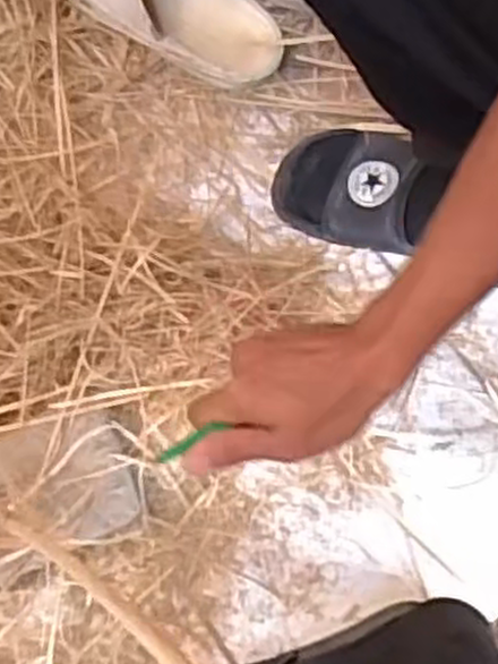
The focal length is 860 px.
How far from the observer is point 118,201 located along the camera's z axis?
2.529 feet

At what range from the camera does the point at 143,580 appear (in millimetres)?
759

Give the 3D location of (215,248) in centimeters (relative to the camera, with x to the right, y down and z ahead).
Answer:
(-3.0, -7.6, 76.2)

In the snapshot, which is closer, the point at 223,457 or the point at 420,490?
the point at 223,457

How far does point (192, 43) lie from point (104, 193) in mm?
158

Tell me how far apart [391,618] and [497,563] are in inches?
3.81

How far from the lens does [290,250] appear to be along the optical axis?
0.78 metres

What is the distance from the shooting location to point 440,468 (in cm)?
76.2

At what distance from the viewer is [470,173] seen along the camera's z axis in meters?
0.42

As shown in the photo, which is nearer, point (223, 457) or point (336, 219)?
point (223, 457)

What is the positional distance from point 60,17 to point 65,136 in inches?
4.74

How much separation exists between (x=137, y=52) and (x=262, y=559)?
458mm

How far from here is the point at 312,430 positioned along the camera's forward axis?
502mm

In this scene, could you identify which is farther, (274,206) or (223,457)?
(274,206)

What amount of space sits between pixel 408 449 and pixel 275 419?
0.29 metres

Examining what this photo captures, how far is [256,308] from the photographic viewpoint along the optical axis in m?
0.74

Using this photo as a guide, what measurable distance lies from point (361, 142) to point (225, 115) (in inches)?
5.24

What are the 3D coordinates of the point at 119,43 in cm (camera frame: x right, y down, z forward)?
(-12.4, -27.3, 77.7)

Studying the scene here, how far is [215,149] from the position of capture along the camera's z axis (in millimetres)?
790

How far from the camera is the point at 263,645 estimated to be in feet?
2.50

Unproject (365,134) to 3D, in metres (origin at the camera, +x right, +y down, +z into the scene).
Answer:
(0.106, -0.181, 0.765)
